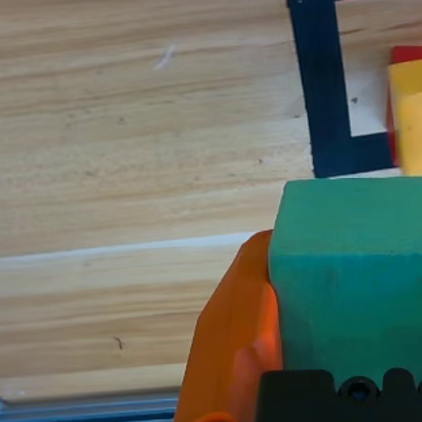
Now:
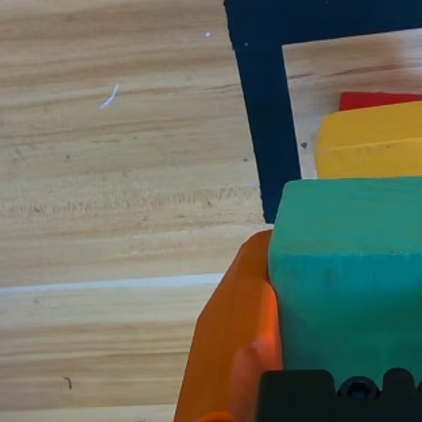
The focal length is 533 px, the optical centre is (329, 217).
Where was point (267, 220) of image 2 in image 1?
[317, 175]
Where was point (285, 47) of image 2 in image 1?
[338, 3]
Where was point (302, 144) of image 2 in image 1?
[353, 100]
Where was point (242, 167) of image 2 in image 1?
[293, 124]
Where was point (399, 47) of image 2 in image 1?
out of view
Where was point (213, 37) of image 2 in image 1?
out of view
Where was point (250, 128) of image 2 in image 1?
[302, 85]
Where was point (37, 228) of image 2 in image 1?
[89, 192]
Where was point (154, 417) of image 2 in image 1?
hidden
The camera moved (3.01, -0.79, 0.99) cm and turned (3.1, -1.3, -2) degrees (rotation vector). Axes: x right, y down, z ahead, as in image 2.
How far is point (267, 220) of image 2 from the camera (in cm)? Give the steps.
Match in image 1: (317, 175)
Lens distortion: small
Corrected for the turn = (317, 175) rotated by (-3.1, 1.3, 2) degrees = (330, 204)
Disparity in x = 330 - 267 = 63 px
Pixels from centre = 330 - 329 = 1 px
Depth = (focal length · move right - pixels from centre · move ahead) / disparity = (533 · 3.01 - 1 · 0.99) / 63 = (1604.33 - 0.99) / 63 = 1603.34 / 63 = 25.4 cm
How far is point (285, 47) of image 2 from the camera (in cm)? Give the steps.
Match in image 1: (338, 3)
Lens distortion: small
Corrected for the turn = (338, 3) rotated by (-3.1, 1.3, 2) degrees = (357, 36)
Disparity in x = 357 - 285 = 72 px
Pixels from centre = 357 - 329 = 28 px
Depth = (focal length · move right - pixels from centre · move ahead) / disparity = (533 · 3.01 - 28 · 0.99) / 72 = (1604.33 - 27.72) / 72 = 1576.61 / 72 = 21.9 cm
